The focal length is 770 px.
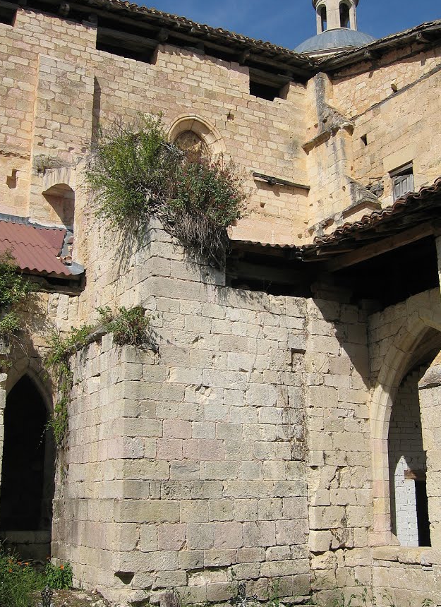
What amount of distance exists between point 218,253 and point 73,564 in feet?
13.9

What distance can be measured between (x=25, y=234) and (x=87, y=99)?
3976 mm

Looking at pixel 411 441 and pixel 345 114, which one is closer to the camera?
pixel 411 441

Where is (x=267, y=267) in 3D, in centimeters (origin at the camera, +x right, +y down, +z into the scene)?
(64, -50, 1054)

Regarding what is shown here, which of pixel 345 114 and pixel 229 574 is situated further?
pixel 345 114

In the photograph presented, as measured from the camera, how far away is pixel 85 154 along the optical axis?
1473 cm

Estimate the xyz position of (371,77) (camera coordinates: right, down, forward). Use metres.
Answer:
(3.36, -5.03, 17.15)

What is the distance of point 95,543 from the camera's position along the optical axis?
348 inches

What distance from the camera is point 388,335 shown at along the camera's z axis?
33.7 feet

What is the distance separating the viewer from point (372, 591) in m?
9.47

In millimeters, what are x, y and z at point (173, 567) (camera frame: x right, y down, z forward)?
(-517, 2881, 8423)

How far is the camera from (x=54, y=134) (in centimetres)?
1485

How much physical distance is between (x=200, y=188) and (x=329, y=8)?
21523 mm

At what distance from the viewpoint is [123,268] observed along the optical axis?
980 centimetres

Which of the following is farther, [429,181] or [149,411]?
[429,181]

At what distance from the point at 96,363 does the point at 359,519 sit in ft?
12.8

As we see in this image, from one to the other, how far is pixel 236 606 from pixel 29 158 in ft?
31.1

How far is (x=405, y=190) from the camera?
1579 cm

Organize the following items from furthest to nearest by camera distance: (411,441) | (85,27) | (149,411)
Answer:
(85,27), (411,441), (149,411)

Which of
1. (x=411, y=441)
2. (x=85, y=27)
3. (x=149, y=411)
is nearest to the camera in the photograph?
(x=149, y=411)

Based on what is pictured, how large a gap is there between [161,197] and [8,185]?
6099 millimetres

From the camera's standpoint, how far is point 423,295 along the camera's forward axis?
9.66 metres

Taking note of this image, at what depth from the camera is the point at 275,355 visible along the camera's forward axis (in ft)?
32.3
